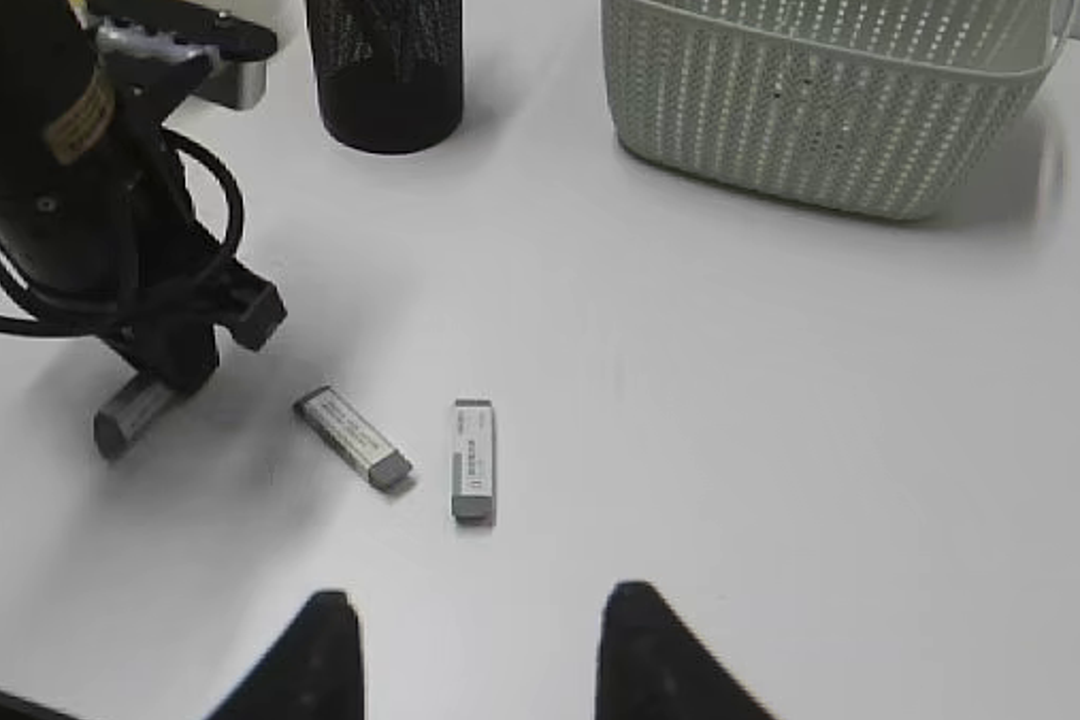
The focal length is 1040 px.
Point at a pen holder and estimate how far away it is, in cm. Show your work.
Pixel: (386, 35)
Edges: (316, 67), (461, 67)
Span in the image = 461 − 316 = 145 px
Actual span ≈ 6.8 cm
Distance from the camera = focal length × actual span ÷ span in the image = 1040 × 6.8 ÷ 145 = 48.8 cm
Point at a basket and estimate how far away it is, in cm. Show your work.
Pixel: (855, 96)
Edges: (610, 100), (1029, 100)
Span in the image = 1029 − 610 = 419 px
Actual span ≈ 17.5 cm
Distance from the camera = focal length × actual span ÷ span in the image = 1040 × 17.5 ÷ 419 = 43.4 cm
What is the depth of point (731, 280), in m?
0.461
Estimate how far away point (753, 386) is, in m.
0.425
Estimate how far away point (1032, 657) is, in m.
0.353
